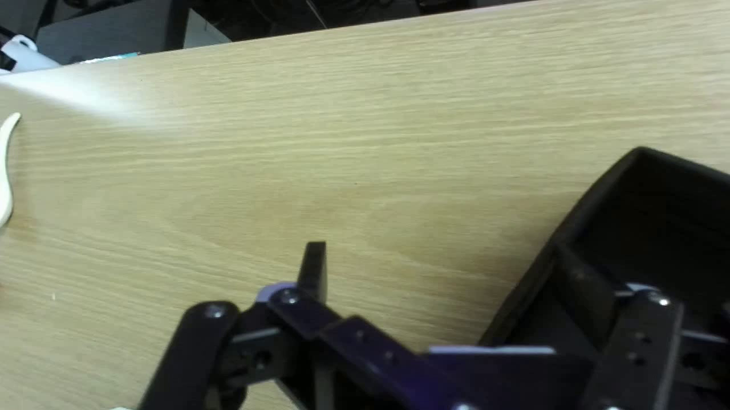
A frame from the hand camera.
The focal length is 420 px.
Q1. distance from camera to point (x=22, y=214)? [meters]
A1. Roughly 0.393 meters.

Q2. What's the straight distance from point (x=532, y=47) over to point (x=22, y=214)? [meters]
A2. Roughly 0.455 meters.

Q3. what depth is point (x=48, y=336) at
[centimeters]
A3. Roughly 34.9 centimeters.

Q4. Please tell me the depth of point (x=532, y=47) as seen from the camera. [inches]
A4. Roughly 9.4 inches.

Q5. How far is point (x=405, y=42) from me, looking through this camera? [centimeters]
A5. Roughly 27.0 centimeters.

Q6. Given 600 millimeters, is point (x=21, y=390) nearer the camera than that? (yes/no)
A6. Yes.

